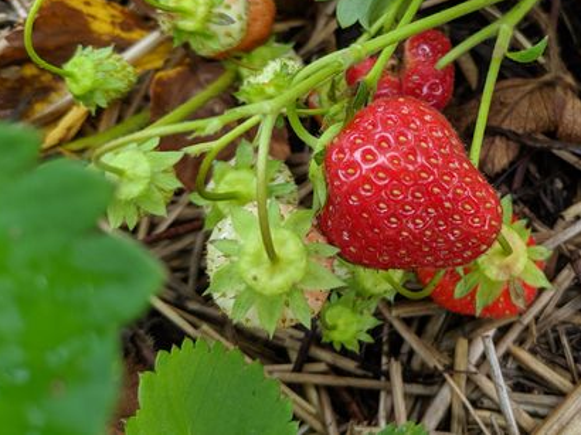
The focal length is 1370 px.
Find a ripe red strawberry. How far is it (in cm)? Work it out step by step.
Position in the image: (405, 190)
Endpoints: (342, 131), (476, 257)
Span in the image = sqrt((476 - 342)^2 + (257 - 131)^2) = 184 px
True span: about 3.5 cm
Distance = focal length * true span / span in the image = 1370 * 3.5 / 184 = 26.1 cm
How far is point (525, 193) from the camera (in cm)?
32.7
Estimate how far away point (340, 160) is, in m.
0.26
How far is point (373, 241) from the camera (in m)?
0.26
